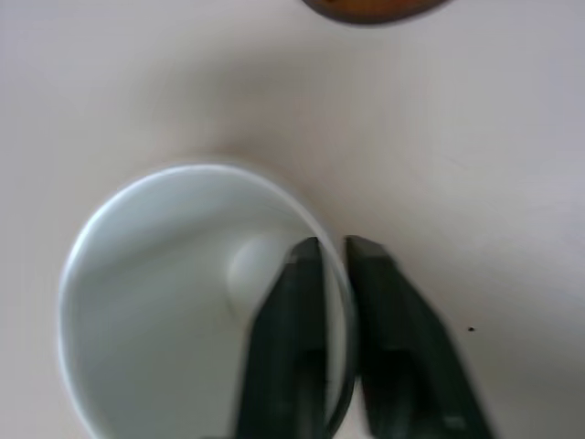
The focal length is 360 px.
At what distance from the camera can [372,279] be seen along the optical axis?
7.3 cm

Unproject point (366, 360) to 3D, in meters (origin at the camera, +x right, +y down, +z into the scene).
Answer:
(0.014, 0.027, 0.070)

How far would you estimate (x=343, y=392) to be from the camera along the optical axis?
7.4 centimetres

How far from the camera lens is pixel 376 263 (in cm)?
7.6

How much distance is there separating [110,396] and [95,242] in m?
0.039

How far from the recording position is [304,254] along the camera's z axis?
3.14 inches

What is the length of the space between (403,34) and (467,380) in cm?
14.0

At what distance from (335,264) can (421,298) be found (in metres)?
0.021

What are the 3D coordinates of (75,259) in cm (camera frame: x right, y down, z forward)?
(-5.6, 1.0, 9.2)

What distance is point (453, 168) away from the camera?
0.475 feet

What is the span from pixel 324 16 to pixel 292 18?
1.6 cm

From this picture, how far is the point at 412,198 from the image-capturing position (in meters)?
0.149

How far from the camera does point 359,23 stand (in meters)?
0.154

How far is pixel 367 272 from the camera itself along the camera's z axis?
0.244 ft

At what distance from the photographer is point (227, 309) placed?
0.478 ft

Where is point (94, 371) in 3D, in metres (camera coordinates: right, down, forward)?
(-0.049, 0.038, 0.088)
